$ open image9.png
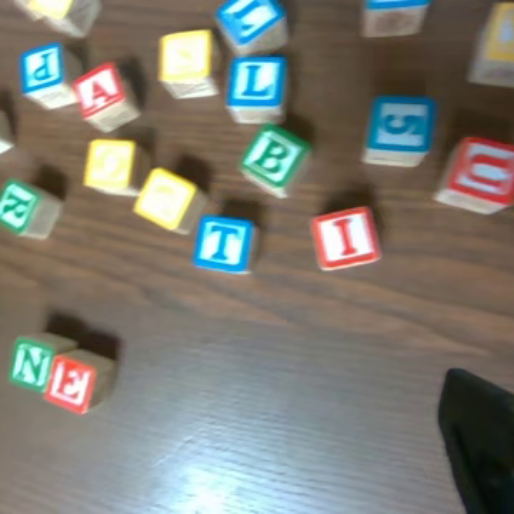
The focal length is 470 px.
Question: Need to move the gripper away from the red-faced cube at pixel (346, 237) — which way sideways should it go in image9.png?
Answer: Left.

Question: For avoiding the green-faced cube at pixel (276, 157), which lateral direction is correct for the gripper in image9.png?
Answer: Left.

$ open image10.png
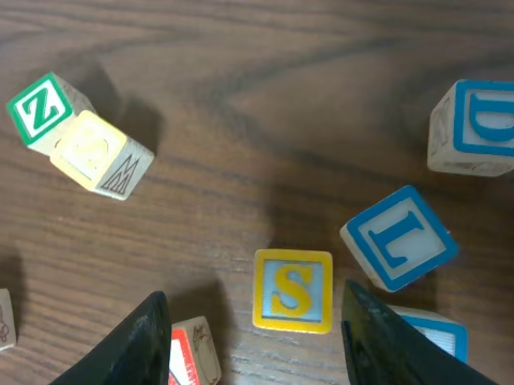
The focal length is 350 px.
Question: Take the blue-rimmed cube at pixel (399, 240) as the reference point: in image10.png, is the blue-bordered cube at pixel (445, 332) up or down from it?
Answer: Down.

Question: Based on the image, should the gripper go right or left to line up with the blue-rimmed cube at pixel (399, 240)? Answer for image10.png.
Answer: Right.

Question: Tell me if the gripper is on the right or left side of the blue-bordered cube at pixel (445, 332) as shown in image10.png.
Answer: Left.

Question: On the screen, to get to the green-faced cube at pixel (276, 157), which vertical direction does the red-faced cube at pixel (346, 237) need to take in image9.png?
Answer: Up.

